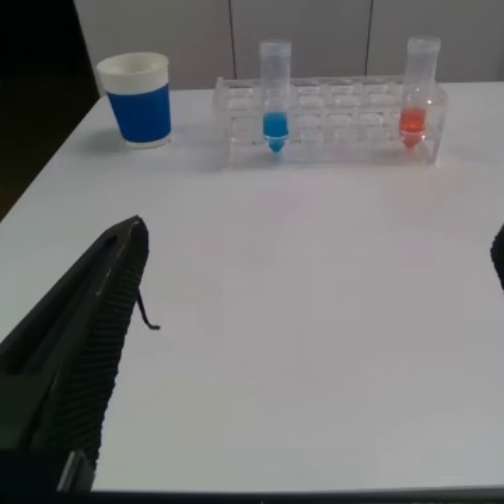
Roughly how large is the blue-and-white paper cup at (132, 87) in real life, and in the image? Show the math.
Actual span ≈ 10.8 cm
Opposite edges: (131, 54), (136, 148)
Apparent span = √((136 - 131)² + (148 - 54)²) = 94 px
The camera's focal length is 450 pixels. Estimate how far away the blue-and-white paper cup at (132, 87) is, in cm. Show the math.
Depth = focal length · actual span / apparent span = 450 · 10.8 / 94 = 51.7 cm
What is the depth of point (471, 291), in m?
0.34
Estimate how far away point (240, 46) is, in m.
1.33
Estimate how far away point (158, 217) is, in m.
0.42
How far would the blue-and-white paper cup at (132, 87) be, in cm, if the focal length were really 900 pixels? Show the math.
Depth = focal length · actual span / apparent span = 900 · 10.8 / 94 = 103.4 cm
